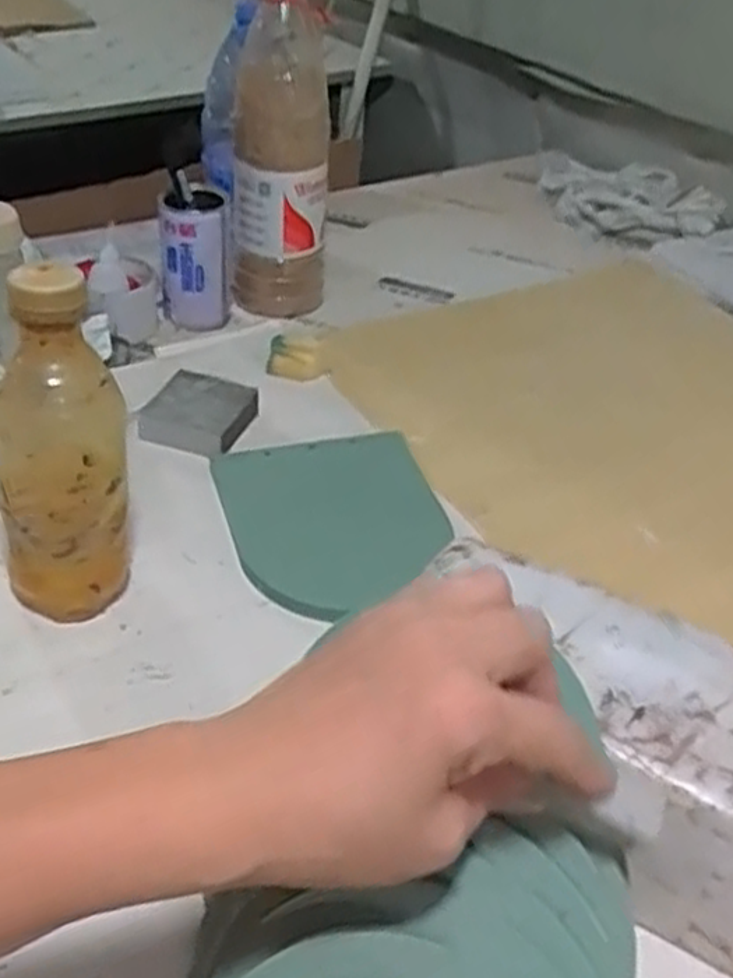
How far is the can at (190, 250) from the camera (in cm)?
88.9
